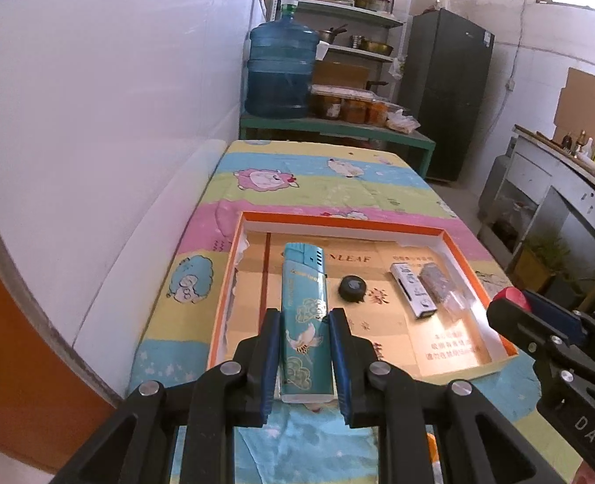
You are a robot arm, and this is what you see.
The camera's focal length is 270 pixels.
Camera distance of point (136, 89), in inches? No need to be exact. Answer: 7 inches
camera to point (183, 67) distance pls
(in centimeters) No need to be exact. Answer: 28 centimeters
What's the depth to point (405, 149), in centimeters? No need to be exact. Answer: 196 centimeters
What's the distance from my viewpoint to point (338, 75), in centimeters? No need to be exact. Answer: 97 centimeters
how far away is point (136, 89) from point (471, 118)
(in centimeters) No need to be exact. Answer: 238 centimeters
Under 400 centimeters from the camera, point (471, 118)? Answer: Yes
